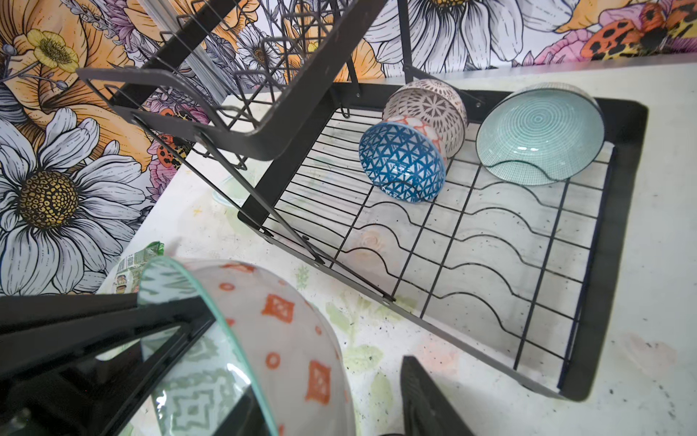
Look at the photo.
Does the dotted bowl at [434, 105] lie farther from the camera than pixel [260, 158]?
yes
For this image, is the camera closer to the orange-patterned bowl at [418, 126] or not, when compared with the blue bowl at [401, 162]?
yes
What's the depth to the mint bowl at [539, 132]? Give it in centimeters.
28.1
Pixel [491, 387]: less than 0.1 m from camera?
no
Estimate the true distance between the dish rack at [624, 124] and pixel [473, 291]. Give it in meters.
0.237
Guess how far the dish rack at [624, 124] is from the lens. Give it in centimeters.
26.8
